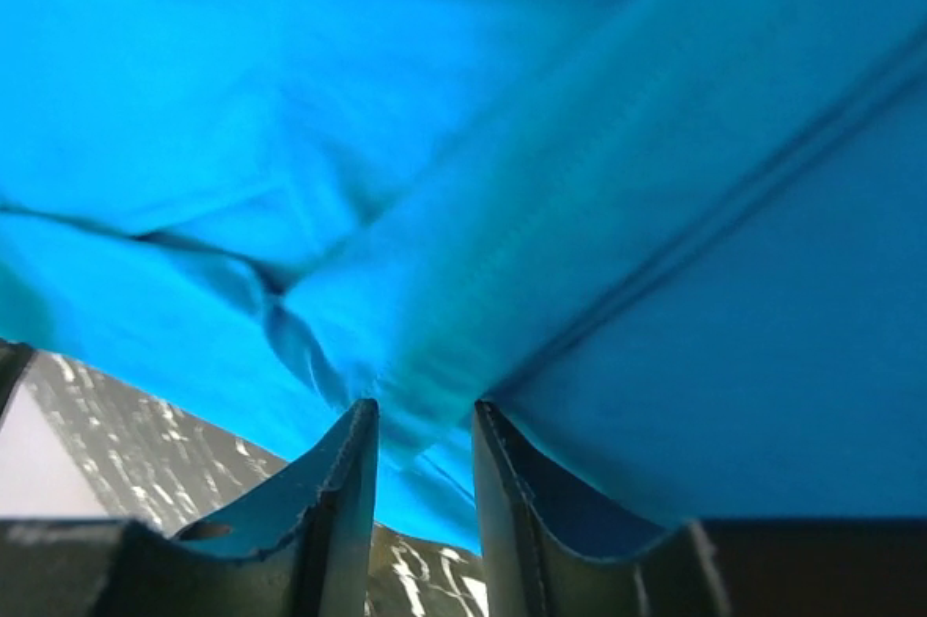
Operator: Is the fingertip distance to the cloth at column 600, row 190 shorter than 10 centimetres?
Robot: yes
